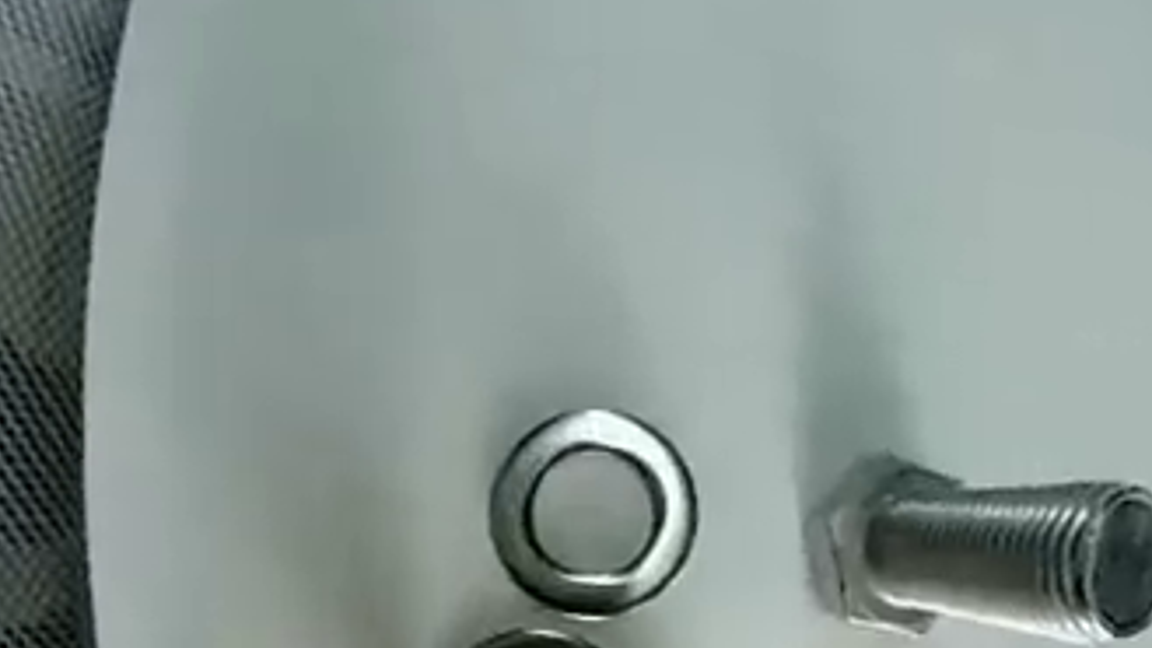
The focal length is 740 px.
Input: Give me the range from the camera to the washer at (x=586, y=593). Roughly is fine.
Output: 12 centimeters
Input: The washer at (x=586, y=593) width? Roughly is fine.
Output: 4 centimeters
